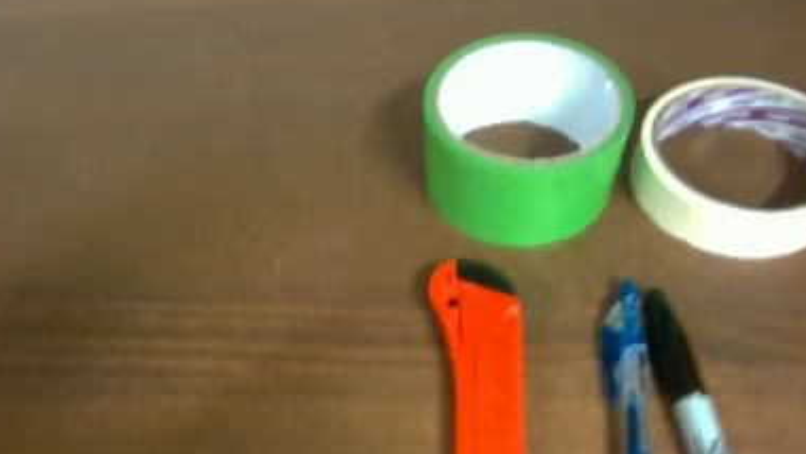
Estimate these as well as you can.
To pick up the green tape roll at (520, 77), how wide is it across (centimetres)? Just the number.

8

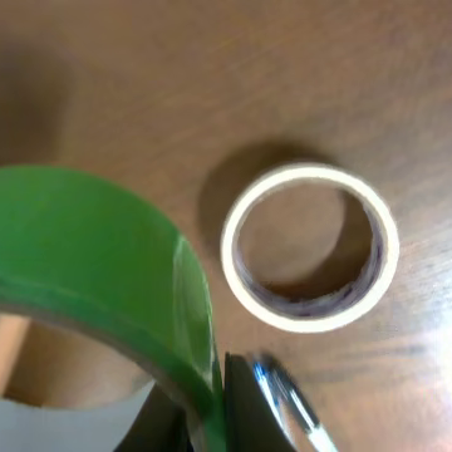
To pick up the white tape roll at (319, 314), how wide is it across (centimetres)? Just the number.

9

